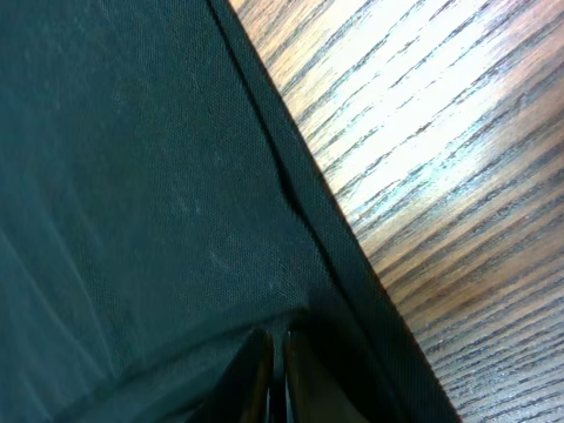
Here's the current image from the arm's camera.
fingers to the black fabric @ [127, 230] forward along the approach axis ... 0.063 m.
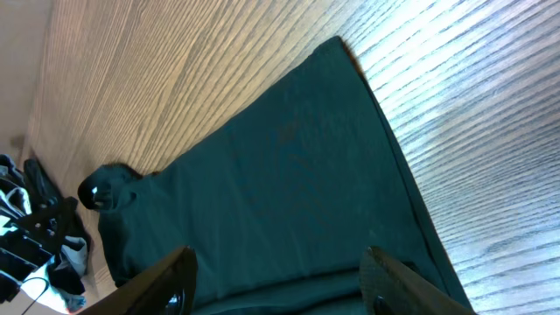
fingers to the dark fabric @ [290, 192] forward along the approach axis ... 0.166 m.
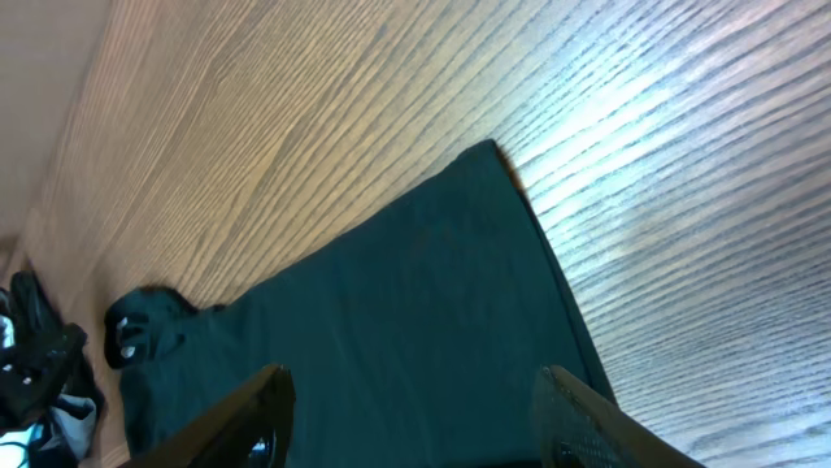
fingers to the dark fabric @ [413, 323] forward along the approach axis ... 0.161 m.
